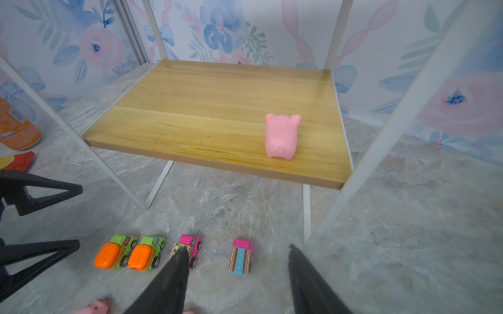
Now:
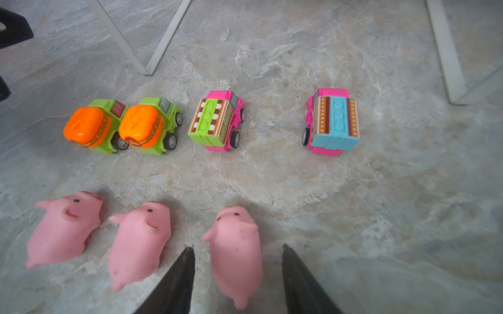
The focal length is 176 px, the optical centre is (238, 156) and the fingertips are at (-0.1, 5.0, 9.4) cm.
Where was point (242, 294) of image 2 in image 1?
out of view
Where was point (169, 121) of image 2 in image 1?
[156, 250]
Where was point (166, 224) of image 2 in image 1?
out of view
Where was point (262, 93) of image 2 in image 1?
[213, 229]
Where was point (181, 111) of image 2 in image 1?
[164, 240]
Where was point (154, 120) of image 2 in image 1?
[148, 255]
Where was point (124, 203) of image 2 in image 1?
[122, 306]
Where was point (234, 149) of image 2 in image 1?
[192, 269]
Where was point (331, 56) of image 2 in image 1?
[252, 206]
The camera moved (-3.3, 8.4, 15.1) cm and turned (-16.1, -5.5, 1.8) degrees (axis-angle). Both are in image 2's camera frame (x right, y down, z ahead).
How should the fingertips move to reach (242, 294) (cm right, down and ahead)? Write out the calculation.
Match in image 1: out of view, so can't triangulate
Estimated depth ≈ 9.3 cm
Right of the camera ≈ 0.2 cm
Down from the camera ≈ 6.8 cm
From the fingertips = (right, down, depth) - fingertips = (0.2, 6.8, 9.3) - (-0.1, 5.0, 9.4) = (0.3, 1.8, -0.1) cm
Between the fingers? maybe
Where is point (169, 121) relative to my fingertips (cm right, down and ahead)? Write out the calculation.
Match in image 1: (156, 250)
Lens distortion: small, but non-square pixels can throw off triangulation
Estimated depth ≈ 15.2 cm
Right of the camera = (x - centre x) * depth / focal length = (169 - 238) * 15.2 / 176 = -6.0 cm
Down from the camera = (y - centre y) * depth / focal length = (121 - 156) * 15.2 / 176 = -3.0 cm
From the fingertips = (right, down, depth) - fingertips = (-6.0, -3.0, 15.2) - (-0.1, 5.0, 9.4) = (-5.9, -8.0, 5.8) cm
Between the fingers? no
